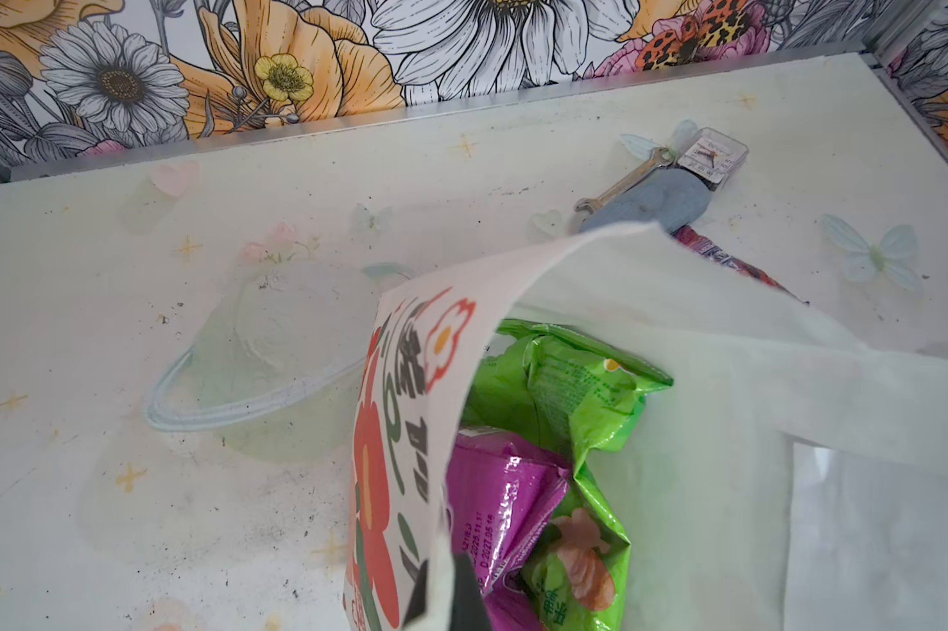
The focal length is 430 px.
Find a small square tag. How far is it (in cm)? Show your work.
Position in the image: (710, 154)
Edges: (691, 142), (734, 170)
Size in pixels = sqrt((734 - 691)^2 + (170 - 142)^2) = 51 px
True size ≈ 5.5 cm
Distance from the camera = focal length * true size / size in pixels = 430 * 5.5 / 51 = 46.4 cm
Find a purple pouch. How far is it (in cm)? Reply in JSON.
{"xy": [504, 494], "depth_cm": 18.3}
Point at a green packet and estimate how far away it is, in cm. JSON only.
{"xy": [572, 395], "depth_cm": 19.2}
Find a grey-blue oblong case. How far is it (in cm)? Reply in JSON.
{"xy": [646, 201], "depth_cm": 45.3}
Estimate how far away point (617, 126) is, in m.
0.541
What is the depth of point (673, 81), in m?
0.575
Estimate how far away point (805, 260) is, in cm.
47.5
